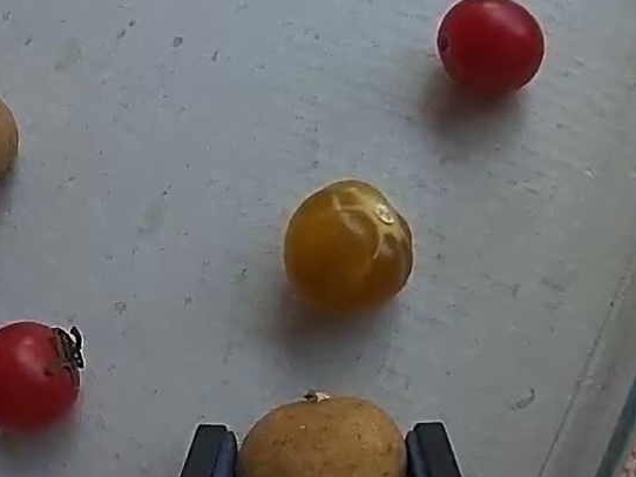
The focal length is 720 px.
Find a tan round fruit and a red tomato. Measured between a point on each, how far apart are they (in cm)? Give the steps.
Tan round fruit: pixel (323, 463), depth ≈ 10.7 cm
Red tomato: pixel (24, 374), depth ≈ 12.4 cm
Difference in the image plane ≈ 5.6 cm
Depth difference = 12.4 - 10.7 = 1.7 cm
Distance = sqrt(difference in the image plane^2 + depth difference^2) = sqrt(5.6^2 + 1.7^2) = 5.9 cm
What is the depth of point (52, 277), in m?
0.15
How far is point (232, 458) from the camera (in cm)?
11.6
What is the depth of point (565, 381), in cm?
12.7
